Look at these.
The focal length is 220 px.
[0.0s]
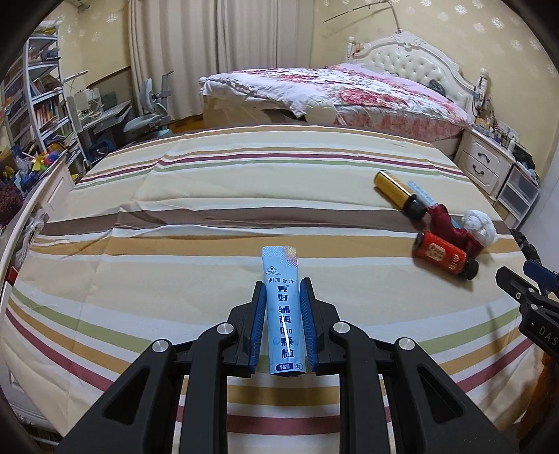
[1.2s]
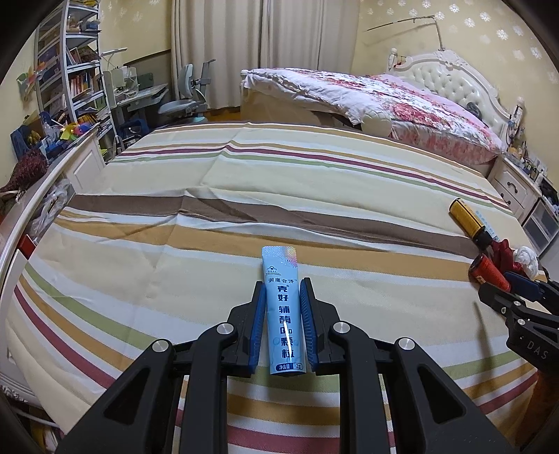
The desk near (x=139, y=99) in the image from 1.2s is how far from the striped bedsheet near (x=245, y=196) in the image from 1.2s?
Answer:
1965 millimeters
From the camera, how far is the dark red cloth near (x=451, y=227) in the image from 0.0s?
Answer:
153 millimeters
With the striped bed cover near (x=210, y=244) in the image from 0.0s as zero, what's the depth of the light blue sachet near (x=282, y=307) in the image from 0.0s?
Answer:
-67 millimeters
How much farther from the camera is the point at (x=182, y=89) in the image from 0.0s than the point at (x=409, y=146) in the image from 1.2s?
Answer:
1636 millimeters
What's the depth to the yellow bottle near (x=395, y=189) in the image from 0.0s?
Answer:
206 millimeters
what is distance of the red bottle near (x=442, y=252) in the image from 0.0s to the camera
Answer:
146 millimeters
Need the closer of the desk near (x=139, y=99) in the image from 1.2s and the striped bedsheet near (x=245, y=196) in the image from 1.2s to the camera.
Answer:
the striped bedsheet
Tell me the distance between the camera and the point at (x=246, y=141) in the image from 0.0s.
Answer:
322 millimeters
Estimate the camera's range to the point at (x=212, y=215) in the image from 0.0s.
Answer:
200 millimeters
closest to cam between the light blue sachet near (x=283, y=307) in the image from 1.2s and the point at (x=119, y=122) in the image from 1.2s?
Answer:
the light blue sachet near (x=283, y=307) in the image from 1.2s
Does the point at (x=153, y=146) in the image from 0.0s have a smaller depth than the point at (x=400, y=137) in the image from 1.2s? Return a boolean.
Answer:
true
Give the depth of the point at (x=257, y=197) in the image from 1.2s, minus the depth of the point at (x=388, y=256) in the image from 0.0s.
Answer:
39 millimeters
